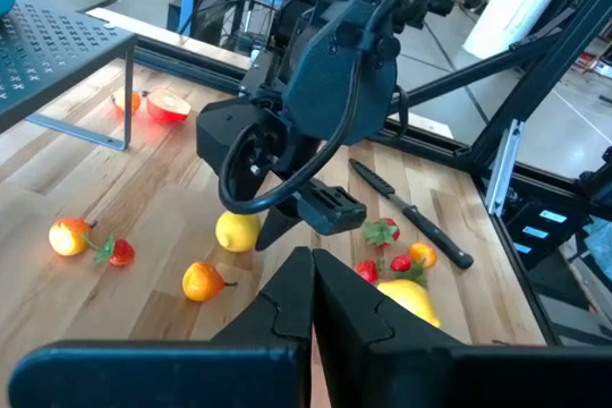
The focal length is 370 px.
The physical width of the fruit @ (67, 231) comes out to 2.7 centimeters.
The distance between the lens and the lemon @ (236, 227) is 35.2 centimeters.
